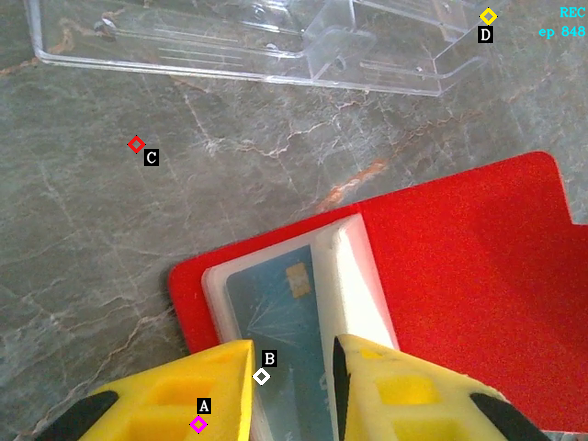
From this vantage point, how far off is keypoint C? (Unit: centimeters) 11.3
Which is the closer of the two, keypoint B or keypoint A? keypoint A
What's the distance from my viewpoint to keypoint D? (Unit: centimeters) 26.7
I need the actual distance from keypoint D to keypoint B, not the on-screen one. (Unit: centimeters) 29.9
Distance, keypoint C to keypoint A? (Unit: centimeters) 8.7
